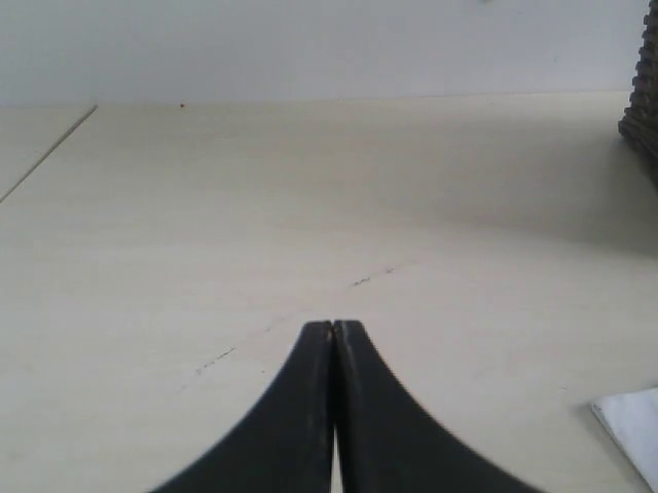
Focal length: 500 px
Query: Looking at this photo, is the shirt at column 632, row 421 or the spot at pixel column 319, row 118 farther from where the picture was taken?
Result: The spot at pixel column 319, row 118
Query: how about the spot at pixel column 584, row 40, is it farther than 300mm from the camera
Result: Yes
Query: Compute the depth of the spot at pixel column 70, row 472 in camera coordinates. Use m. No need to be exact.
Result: 0.25m
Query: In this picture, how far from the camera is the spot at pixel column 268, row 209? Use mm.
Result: 441mm
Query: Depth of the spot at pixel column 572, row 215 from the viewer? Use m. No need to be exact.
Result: 0.42m
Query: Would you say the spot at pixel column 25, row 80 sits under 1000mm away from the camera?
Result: Yes
